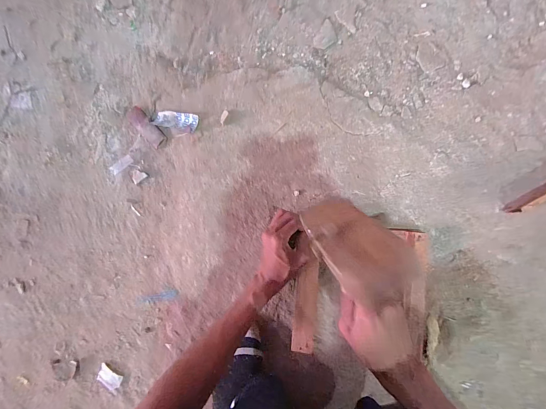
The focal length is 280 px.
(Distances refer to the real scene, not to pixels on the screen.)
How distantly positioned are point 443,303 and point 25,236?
0.823m

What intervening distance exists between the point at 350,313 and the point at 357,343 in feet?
0.118

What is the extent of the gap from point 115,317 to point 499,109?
2.717ft

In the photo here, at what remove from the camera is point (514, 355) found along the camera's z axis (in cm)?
49.5

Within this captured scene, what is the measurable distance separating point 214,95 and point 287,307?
428mm

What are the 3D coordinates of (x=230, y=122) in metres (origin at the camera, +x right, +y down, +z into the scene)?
(-0.084, -0.157, 0.542)

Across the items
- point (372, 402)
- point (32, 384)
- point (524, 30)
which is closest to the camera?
point (372, 402)

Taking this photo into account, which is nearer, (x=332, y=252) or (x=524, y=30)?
(x=332, y=252)

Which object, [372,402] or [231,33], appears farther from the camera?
[231,33]

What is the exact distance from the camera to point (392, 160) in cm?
53.0

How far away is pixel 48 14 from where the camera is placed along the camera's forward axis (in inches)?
22.69

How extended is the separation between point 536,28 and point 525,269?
448 mm

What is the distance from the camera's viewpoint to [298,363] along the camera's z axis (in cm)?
49.9

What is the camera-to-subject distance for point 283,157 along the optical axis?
53.8 cm

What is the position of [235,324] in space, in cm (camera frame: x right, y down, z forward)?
(-5.6, 17.7, 40.3)

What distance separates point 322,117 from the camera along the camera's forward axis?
541mm

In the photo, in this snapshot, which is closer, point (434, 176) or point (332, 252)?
point (332, 252)

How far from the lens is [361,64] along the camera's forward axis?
0.566 metres

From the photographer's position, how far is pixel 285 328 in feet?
1.660

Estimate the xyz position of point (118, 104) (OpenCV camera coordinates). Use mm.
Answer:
(-323, -207, 571)

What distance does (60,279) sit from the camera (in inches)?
21.04

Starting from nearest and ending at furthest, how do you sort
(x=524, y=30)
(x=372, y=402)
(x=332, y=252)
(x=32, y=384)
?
(x=332, y=252) → (x=372, y=402) → (x=32, y=384) → (x=524, y=30)

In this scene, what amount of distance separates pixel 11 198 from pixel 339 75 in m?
0.710
